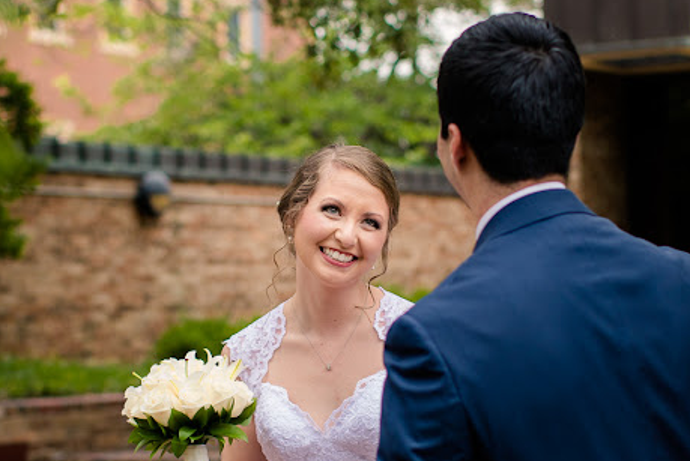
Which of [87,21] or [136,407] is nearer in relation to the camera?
[136,407]

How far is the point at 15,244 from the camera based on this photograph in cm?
943

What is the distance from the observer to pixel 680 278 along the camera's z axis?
162 centimetres

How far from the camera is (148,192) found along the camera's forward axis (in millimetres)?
12498

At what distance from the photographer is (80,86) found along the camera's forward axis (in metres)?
24.7

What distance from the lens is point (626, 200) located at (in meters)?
16.6

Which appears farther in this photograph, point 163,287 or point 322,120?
point 322,120

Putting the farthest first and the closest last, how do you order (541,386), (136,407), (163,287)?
(163,287) > (136,407) > (541,386)

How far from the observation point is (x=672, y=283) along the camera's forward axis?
1.61 meters

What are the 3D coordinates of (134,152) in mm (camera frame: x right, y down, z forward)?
(-2507, -930, 12688)

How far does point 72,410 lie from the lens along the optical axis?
878cm

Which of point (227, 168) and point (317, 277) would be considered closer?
point (317, 277)

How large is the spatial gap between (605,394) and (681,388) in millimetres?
125

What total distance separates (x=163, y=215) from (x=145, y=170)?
0.59 meters

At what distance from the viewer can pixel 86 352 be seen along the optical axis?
40.1ft

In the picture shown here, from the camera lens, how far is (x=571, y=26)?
14.0m

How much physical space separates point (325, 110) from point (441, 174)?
4.82m

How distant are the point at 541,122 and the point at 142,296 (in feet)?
37.5

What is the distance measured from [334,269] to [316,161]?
0.36 meters

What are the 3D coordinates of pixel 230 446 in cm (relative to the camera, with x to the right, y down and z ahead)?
(-31, 59, 288)

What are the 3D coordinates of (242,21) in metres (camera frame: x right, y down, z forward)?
(-2.40, -4.90, 25.08)

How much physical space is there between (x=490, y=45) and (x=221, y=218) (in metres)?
12.0

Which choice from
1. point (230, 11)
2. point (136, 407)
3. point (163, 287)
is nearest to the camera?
point (136, 407)
